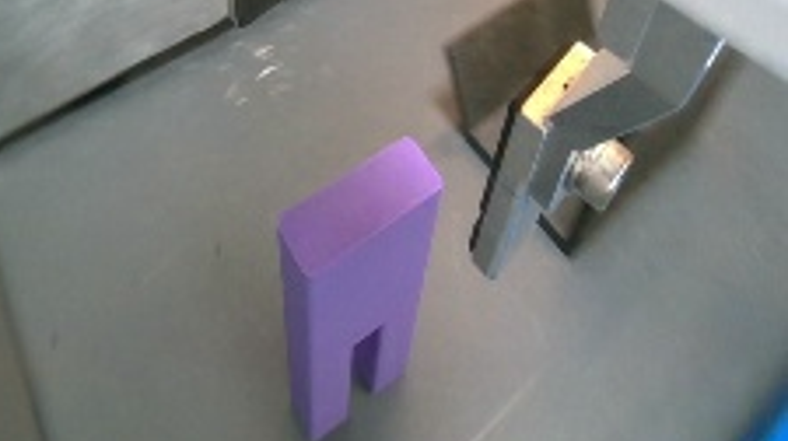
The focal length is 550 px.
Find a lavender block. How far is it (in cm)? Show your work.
Position in the image: (362, 281)
Opposite edges: (313, 439), (371, 158)
Apparent span = √((371 − 313)² + (439 − 158)²) = 287 px
Physical span ≈ 10.3 cm
Depth = focal length × physical span / apparent span = 550 × 10.3 / 287 = 19.7 cm
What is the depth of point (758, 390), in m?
0.253
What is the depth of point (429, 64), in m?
0.355
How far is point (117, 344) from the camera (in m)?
0.261
